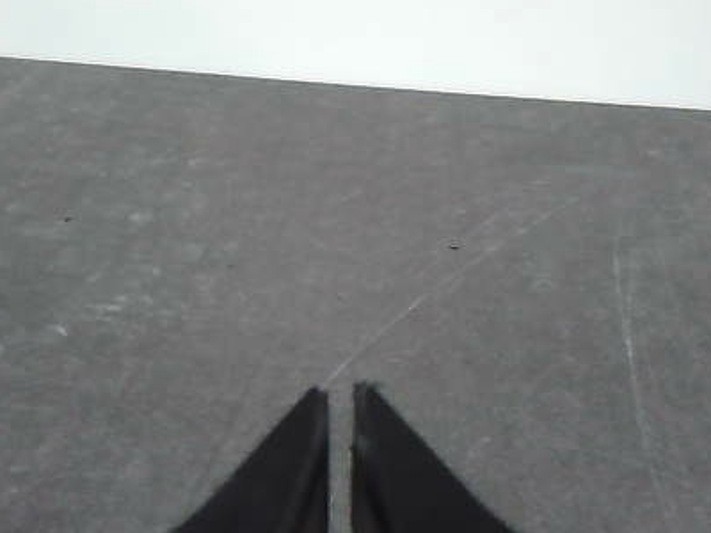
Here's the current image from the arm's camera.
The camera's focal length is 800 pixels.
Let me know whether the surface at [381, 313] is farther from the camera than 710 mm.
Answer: no
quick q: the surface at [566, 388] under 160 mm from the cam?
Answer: no
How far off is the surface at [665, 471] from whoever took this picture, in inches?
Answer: Estimated at 13.0 in.
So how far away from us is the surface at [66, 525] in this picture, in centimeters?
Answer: Estimated at 28.2 cm.
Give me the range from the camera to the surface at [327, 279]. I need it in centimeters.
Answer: Roughly 43.2 cm from the viewpoint.
